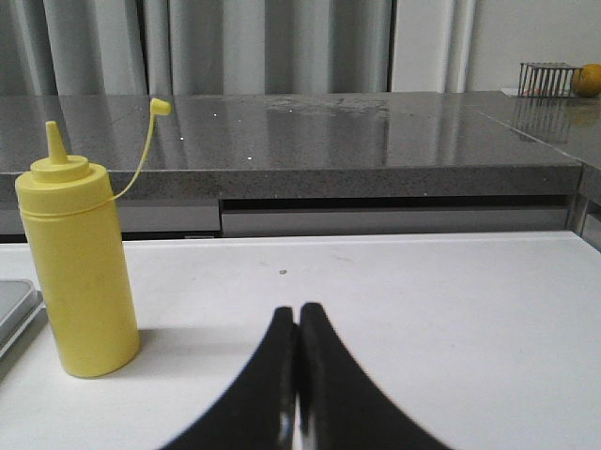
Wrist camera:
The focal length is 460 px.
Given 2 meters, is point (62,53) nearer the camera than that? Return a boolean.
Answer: true
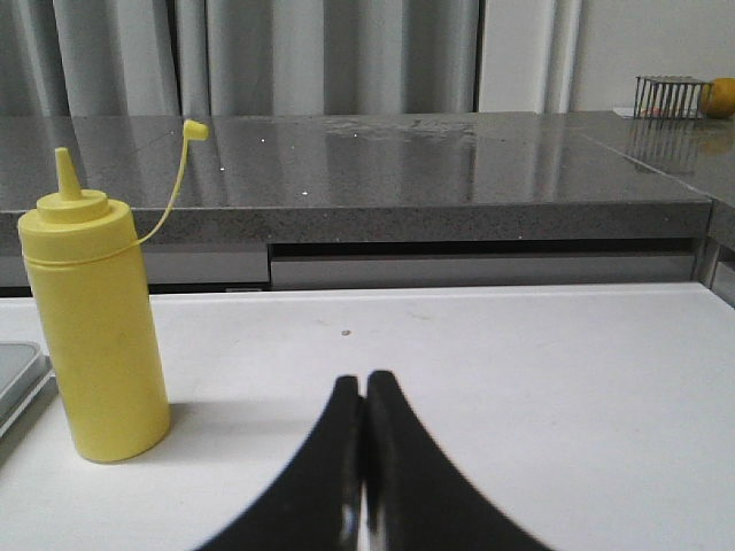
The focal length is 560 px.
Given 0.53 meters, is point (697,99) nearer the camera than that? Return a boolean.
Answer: false
